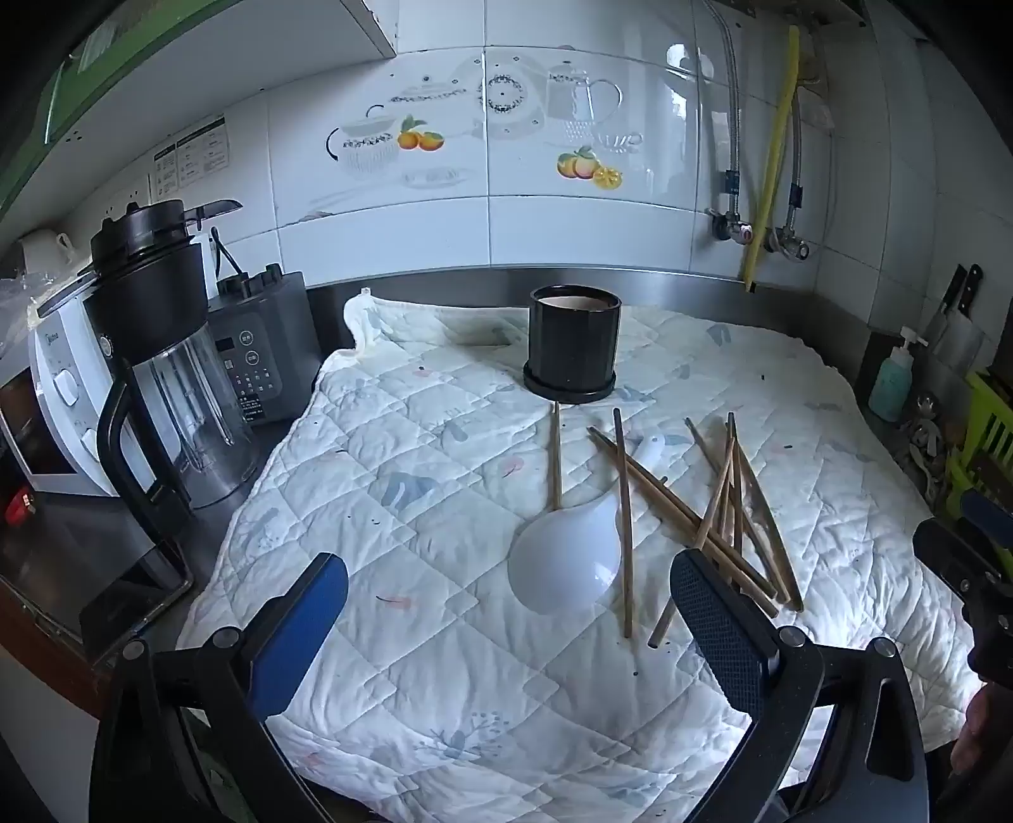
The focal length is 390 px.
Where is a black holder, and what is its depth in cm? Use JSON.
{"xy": [575, 321], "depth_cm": 37.7}
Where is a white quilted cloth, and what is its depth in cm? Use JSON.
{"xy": [448, 704], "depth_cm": 18.2}
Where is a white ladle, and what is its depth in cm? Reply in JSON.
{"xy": [564, 558], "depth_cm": 25.9}
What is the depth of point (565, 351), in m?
0.401
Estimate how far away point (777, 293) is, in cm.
54.9
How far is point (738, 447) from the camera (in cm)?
34.7
